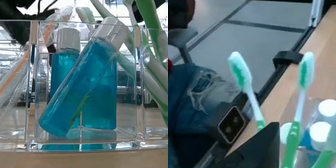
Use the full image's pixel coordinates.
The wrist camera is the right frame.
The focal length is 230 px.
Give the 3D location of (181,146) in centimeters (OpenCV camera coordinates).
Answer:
(-20.9, 19.1, 72.8)

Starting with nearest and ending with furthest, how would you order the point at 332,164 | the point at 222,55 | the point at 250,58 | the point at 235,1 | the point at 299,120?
the point at 332,164 < the point at 299,120 < the point at 250,58 < the point at 222,55 < the point at 235,1

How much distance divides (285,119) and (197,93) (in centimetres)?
46.6

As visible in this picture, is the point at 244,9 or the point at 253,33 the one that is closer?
the point at 253,33

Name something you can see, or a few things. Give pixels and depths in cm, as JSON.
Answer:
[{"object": "station", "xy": [320, 143], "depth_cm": 20.2}]

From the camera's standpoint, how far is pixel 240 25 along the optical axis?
2.380 metres

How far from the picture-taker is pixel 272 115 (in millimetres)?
360

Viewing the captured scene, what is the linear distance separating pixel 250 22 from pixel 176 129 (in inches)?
71.85

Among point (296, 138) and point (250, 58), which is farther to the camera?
point (250, 58)

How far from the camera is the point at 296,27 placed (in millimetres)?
2045

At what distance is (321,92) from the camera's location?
0.366 meters

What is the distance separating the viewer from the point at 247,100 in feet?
1.217

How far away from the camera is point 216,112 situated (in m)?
0.325

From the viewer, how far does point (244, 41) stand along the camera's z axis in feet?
6.973

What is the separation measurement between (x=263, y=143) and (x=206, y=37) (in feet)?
7.835

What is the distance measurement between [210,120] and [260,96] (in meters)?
0.110

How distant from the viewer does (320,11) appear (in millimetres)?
516

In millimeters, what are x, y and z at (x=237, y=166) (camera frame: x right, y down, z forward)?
(-4, 23, 64)
